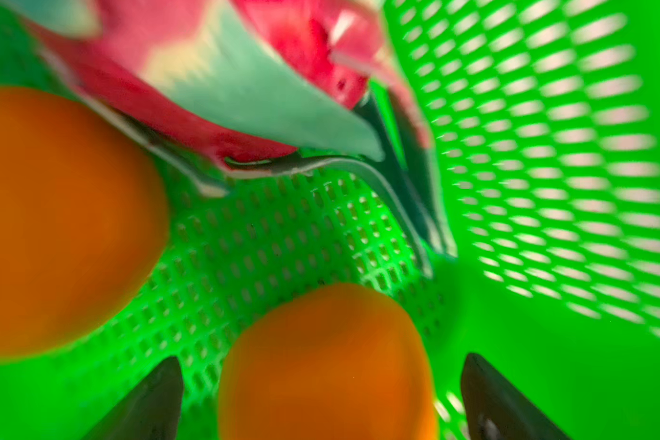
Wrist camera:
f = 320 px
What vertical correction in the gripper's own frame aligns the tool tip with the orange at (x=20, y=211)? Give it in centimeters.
up 4.6 cm
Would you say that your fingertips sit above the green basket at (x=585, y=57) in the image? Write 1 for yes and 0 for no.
0
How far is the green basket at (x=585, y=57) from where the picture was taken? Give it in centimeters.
roughly 8.2 cm
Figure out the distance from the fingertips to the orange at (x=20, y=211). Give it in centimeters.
roughly 8.8 cm
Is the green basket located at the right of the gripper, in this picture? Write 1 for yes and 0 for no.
1
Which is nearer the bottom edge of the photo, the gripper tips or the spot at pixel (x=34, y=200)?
the gripper tips
